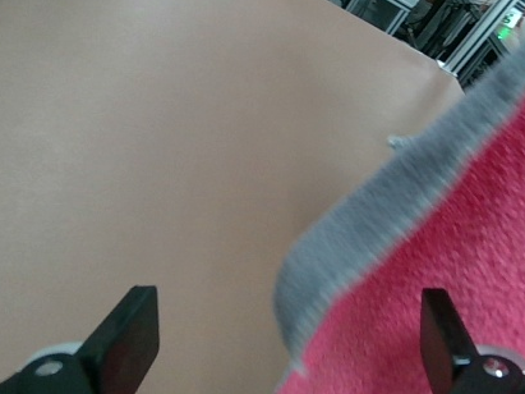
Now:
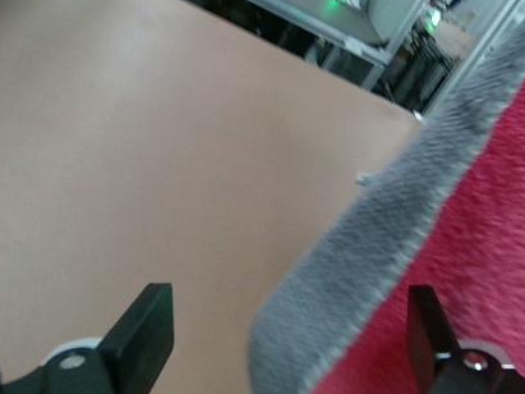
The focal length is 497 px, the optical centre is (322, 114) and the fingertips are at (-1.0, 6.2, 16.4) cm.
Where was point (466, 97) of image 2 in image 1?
[503, 72]
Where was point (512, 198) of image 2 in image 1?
out of view
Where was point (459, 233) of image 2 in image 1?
[480, 199]
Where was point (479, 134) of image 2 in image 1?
[509, 101]
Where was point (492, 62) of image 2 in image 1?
out of view
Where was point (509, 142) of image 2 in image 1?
out of view
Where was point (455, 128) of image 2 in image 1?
[490, 97]
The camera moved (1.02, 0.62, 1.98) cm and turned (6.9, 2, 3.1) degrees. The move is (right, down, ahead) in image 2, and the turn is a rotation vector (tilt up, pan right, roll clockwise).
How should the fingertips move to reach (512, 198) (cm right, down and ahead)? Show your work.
Same point in image 1: out of view, so can't triangulate
Depth ~ 14.6 cm
Right of the camera = (x - centre x) * depth / focal length = (512 - 322) * 14.6 / 497 = 5.6 cm
Down from the camera = (y - centre y) * depth / focal length = (198 - 114) * 14.6 / 497 = 2.5 cm
Offset = (right, down, depth) - fingertips = (5.6, 2.5, 14.6) - (-1.0, 6.2, 16.4) = (6.6, -3.7, -1.8) cm
Between the fingers? no
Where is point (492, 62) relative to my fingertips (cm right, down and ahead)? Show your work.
Same point in image 1: out of view, so can't triangulate
Depth ~ 16.0 cm
Right of the camera = (x - centre x) * depth / focal length = (492 - 322) * 16.0 / 497 = 5.5 cm
Down from the camera = (y - centre y) * depth / focal length = (62 - 114) * 16.0 / 497 = -1.7 cm
Offset = (right, down, depth) - fingertips = (5.5, -1.7, 16.0) - (-1.0, 6.2, 16.4) = (6.5, -7.9, -0.4) cm
Between the fingers? no
